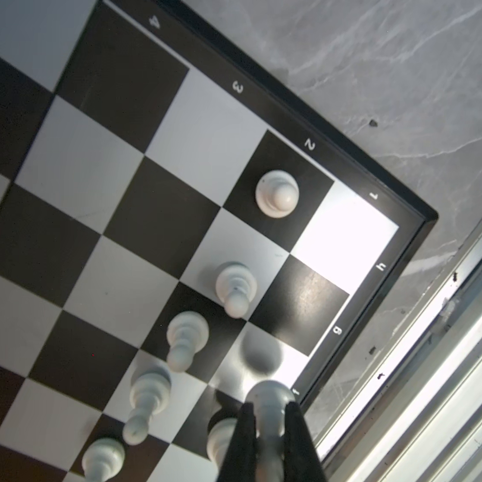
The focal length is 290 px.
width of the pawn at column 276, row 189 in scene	0.016m
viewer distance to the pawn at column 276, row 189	0.103m
